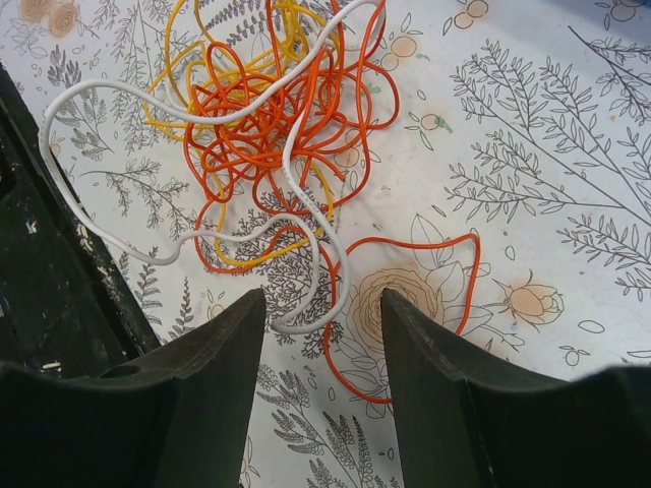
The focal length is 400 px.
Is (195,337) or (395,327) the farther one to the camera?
(395,327)

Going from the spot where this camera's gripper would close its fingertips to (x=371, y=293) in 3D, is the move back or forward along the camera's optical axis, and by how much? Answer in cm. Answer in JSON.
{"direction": "forward", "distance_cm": 3.1}

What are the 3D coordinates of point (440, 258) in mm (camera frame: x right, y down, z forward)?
(50, 4, 173)

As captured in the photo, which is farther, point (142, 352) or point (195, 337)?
point (142, 352)

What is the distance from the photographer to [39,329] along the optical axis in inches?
9.90

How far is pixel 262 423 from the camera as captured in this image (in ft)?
0.615

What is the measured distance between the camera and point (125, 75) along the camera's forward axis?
25.8cm

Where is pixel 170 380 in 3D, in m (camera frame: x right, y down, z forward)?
(-0.025, 0.022, 0.065)

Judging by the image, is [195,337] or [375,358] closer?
[195,337]

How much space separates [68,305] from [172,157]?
11.5 cm

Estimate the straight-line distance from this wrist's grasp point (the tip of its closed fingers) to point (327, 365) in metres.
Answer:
0.047

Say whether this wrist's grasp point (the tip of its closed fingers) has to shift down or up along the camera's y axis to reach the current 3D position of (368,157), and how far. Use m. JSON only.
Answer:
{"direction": "up", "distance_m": 0.061}

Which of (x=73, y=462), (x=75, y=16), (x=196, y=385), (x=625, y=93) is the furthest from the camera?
(x=75, y=16)

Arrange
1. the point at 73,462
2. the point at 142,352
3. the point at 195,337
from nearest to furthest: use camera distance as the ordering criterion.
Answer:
the point at 73,462 → the point at 195,337 → the point at 142,352

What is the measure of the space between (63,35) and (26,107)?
59 mm

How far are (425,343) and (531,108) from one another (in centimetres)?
13.0

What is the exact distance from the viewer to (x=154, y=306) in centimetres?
21.9

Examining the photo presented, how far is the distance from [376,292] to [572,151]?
0.099 meters

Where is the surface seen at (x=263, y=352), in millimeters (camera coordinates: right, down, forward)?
(-30, 50, 193)

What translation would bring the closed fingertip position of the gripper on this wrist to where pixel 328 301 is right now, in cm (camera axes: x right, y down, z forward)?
(0.2, 0.6, 3.7)

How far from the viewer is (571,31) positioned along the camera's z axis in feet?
0.556

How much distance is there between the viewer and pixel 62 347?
0.798ft

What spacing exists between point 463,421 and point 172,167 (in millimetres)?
216

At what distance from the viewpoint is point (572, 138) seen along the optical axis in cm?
16.3

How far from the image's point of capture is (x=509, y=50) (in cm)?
17.7

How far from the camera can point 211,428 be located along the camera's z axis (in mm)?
81

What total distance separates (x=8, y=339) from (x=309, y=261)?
214 millimetres
